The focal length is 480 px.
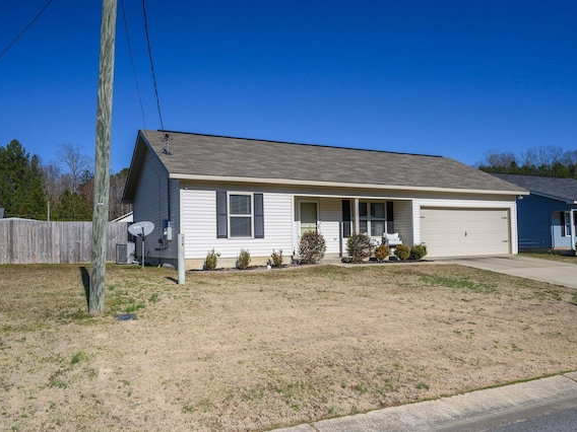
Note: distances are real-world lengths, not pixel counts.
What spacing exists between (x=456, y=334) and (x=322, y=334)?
203 centimetres

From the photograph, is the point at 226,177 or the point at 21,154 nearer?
the point at 226,177

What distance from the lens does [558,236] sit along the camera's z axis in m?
25.0

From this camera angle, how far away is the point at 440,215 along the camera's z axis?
1942 cm

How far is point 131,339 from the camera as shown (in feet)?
20.8

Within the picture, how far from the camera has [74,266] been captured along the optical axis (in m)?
16.3

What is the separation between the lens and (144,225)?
1444 centimetres

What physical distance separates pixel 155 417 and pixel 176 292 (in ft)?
17.9

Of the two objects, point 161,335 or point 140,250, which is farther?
point 140,250

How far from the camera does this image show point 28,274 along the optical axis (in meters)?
12.4

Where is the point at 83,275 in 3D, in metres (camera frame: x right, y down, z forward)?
(-5.12, 1.49, 12.06)

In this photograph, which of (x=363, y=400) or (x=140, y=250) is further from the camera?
(x=140, y=250)

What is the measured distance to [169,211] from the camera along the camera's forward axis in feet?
50.9

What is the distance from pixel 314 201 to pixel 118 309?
33.8 feet

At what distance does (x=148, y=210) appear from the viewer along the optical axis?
18.7m

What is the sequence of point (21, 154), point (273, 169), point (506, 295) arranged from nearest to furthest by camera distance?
point (506, 295)
point (273, 169)
point (21, 154)

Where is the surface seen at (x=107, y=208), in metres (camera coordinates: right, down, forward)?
(-2.81, -0.12, 7.49)

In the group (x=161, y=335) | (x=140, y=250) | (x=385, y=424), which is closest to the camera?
(x=385, y=424)

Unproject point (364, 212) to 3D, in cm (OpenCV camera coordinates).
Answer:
(287, -13, 1829)

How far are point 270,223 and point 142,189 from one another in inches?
261

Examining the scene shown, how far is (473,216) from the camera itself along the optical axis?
2008 centimetres

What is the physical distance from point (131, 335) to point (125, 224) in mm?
15318

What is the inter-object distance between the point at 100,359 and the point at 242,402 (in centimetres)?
196
